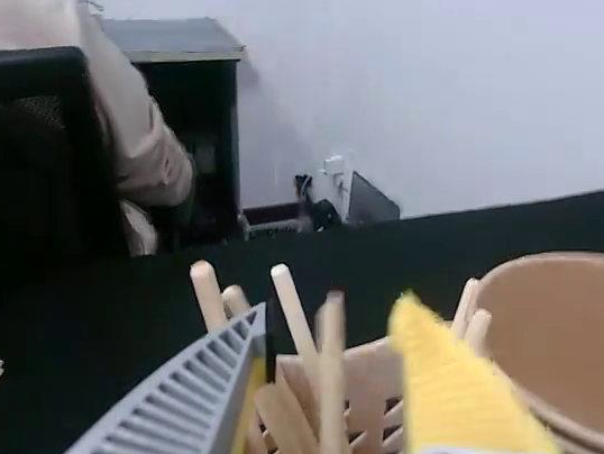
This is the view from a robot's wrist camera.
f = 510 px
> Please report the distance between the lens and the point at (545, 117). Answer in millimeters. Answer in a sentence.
The point at (545, 117) has a depth from the camera of 797 millimeters.
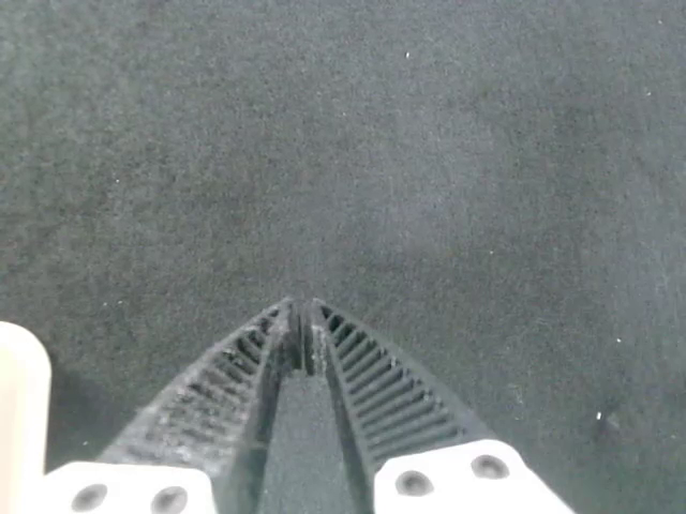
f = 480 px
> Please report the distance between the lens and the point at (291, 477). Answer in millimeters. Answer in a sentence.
The point at (291, 477) has a depth from the camera of 170 millimeters.
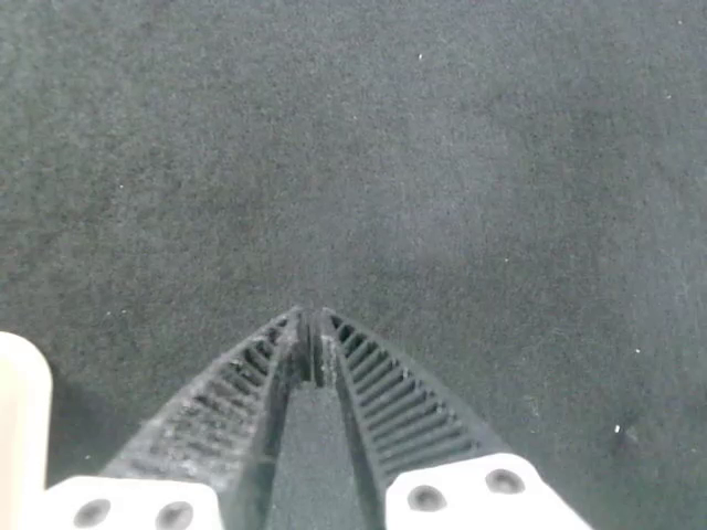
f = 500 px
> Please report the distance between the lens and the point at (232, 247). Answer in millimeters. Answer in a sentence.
The point at (232, 247) has a depth from the camera of 179 millimeters.
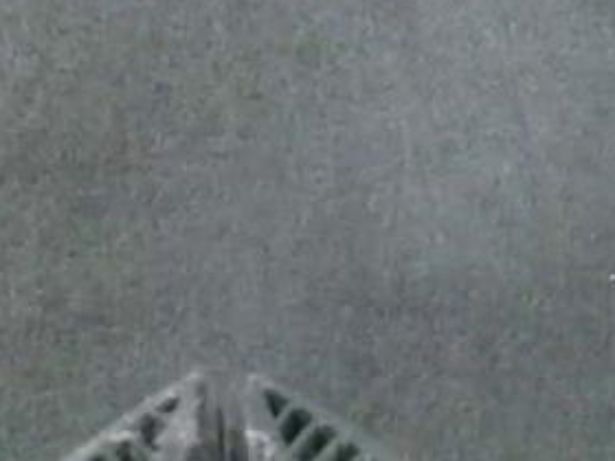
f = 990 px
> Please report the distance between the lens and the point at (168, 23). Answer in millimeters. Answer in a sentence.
The point at (168, 23) has a depth from the camera of 193 millimeters.
